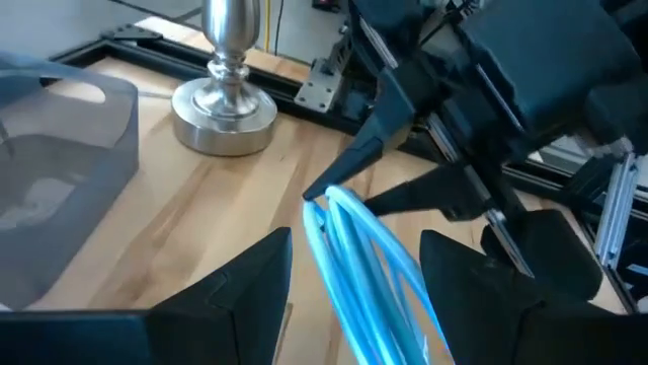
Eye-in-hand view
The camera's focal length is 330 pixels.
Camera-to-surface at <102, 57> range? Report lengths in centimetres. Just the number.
46.2
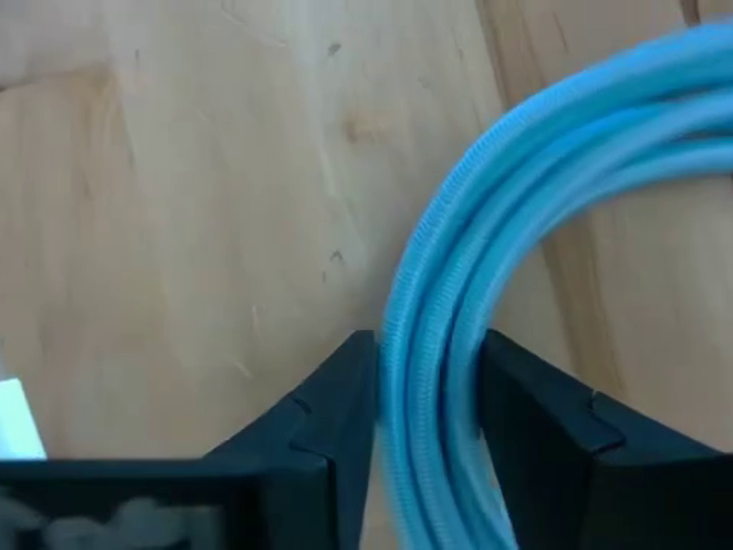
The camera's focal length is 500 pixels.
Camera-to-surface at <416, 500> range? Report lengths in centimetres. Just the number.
10.2
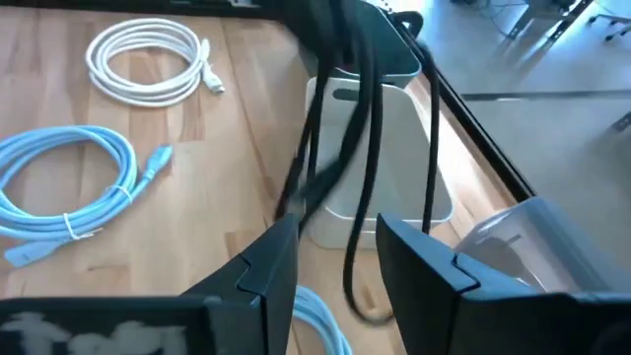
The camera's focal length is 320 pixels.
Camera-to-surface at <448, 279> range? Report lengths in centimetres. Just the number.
6.7
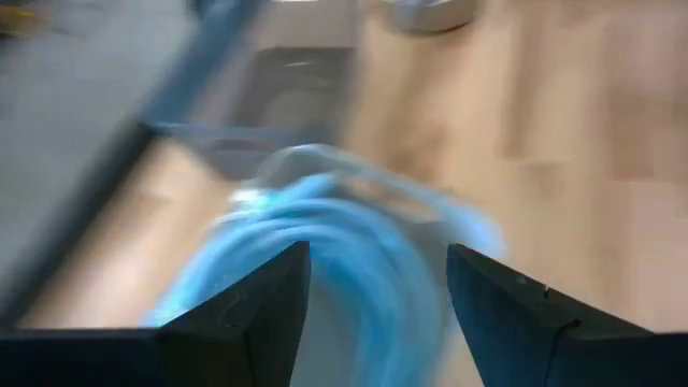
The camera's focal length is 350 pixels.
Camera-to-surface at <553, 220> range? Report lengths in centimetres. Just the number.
25.6
